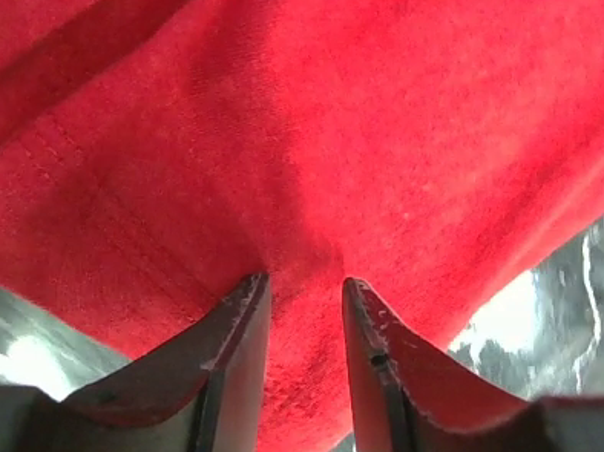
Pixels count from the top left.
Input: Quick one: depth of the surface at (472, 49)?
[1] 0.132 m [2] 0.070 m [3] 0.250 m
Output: [1]
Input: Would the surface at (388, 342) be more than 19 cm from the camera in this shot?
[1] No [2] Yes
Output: [1]
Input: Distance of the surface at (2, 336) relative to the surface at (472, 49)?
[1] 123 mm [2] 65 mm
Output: [1]
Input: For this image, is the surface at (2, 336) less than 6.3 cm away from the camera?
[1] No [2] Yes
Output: [1]
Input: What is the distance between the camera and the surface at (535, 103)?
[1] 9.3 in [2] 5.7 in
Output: [2]
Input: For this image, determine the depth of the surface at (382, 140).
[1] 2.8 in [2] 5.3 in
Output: [2]
